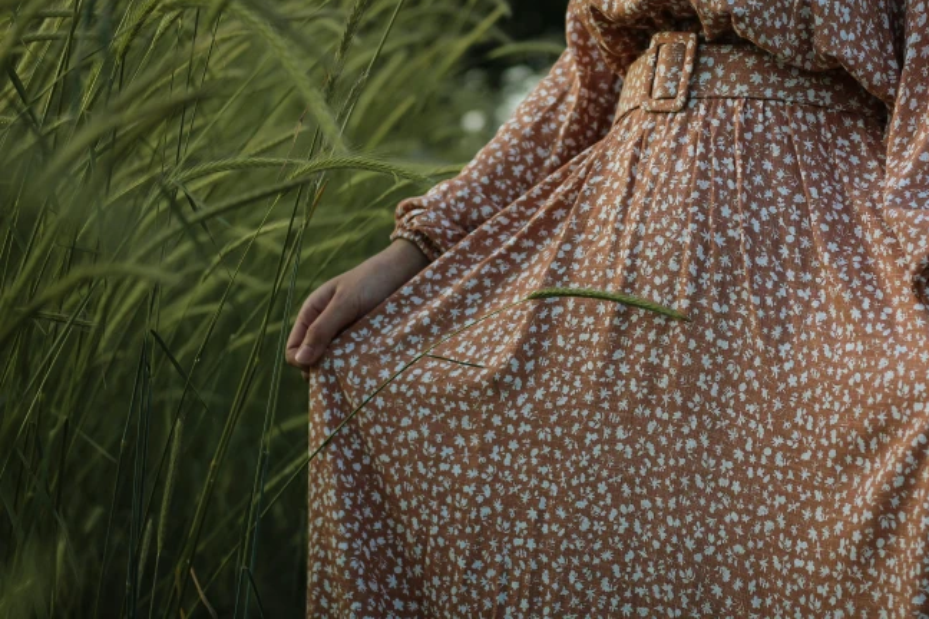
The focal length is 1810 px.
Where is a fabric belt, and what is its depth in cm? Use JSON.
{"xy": [733, 78], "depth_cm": 166.5}
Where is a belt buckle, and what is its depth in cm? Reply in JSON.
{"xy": [684, 70], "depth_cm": 168.2}
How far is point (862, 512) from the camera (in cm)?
144.3
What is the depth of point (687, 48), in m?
1.685
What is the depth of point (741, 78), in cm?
166.2
